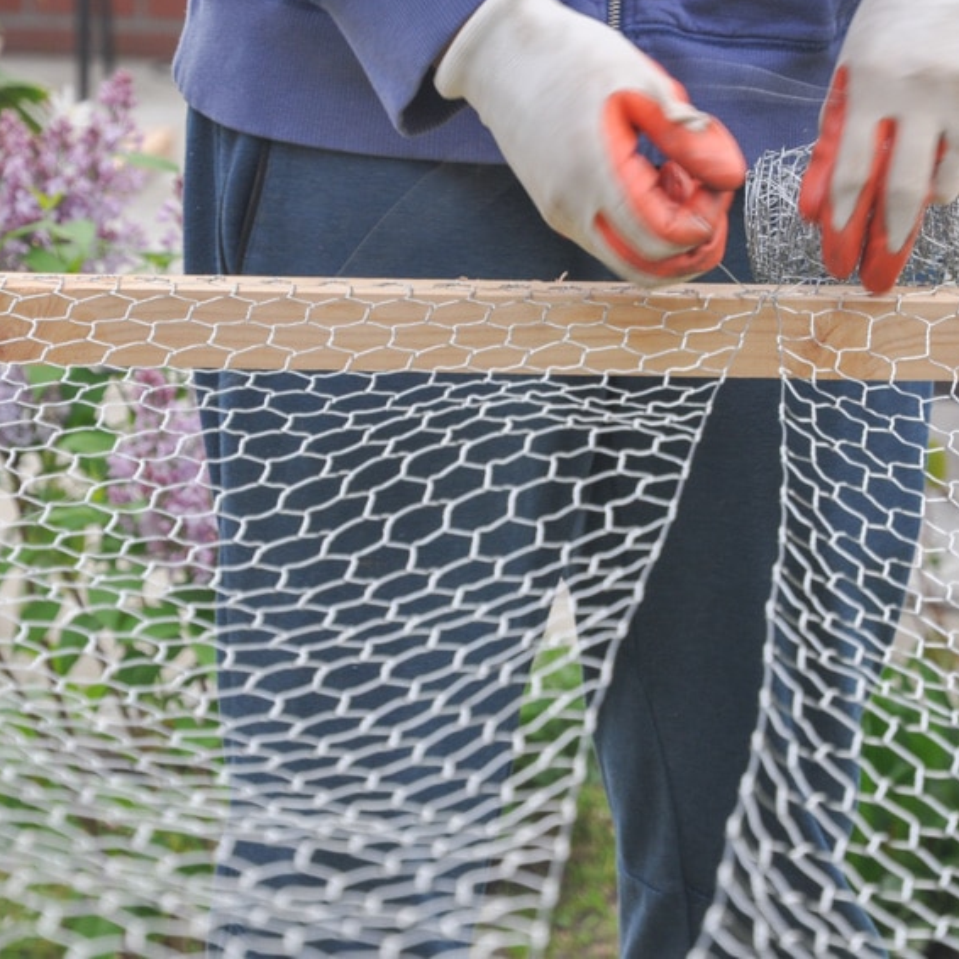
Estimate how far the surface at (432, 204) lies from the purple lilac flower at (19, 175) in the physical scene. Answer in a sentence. From the purple lilac flower at (19, 175) to the surface at (432, 204) it is 27.1 in.
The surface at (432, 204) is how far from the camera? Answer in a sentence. The z-distance from the camera to the surface at (432, 204) is 47.6 in.
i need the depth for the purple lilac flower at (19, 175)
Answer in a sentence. Relative to the camera, the purple lilac flower at (19, 175) sits at a depth of 71.1 in.
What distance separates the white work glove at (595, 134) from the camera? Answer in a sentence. From the lens, the white work glove at (595, 134) is about 41.9 in away.
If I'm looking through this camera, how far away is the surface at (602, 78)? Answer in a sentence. The distance from the camera to the surface at (602, 78) is 42.2 in.
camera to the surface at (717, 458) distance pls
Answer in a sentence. The estimated depth of the surface at (717, 458) from the camera is 49.4 in.
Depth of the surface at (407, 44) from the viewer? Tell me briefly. The scene depth at the surface at (407, 44) is 43.3 in.
